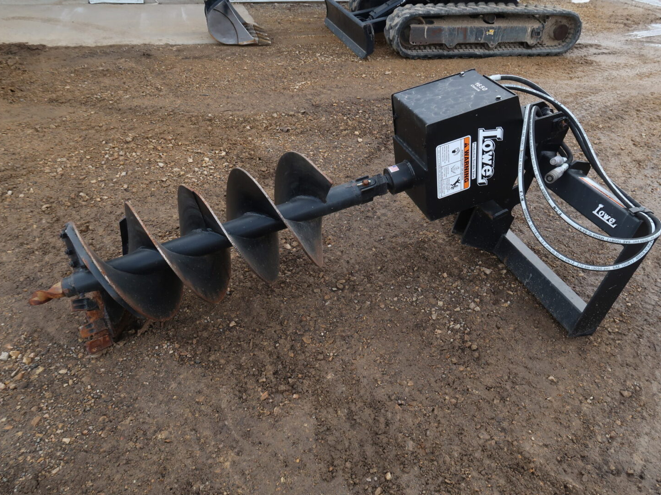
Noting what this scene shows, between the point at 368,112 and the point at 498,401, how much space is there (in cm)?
376

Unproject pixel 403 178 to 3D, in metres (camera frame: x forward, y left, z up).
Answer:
(2.75, -0.43, 0.40)

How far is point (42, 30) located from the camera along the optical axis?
23.6ft

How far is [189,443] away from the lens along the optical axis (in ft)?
7.79

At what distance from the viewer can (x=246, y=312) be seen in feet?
10.0

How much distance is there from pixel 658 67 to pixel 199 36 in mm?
6923

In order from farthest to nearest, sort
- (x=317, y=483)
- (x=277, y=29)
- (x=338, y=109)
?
(x=277, y=29) > (x=338, y=109) > (x=317, y=483)

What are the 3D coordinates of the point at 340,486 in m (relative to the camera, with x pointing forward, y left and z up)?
(2.22, -0.05, -1.12)

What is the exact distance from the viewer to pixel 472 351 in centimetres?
283

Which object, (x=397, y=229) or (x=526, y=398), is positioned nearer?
(x=526, y=398)

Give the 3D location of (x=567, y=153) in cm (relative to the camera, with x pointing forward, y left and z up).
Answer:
(282, -142, 56)

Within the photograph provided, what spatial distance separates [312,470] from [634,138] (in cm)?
495

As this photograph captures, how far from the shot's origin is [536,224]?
395 centimetres

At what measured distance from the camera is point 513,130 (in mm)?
2645

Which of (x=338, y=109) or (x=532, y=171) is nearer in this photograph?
(x=532, y=171)

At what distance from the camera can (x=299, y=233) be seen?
8.85 feet

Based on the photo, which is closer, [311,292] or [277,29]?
[311,292]

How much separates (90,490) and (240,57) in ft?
19.9

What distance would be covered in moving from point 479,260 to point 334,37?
224 inches

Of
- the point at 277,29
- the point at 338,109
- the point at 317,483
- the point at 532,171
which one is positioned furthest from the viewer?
the point at 277,29

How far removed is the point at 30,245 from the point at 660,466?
4.16 meters

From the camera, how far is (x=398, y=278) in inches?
131

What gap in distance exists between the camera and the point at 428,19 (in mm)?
6867
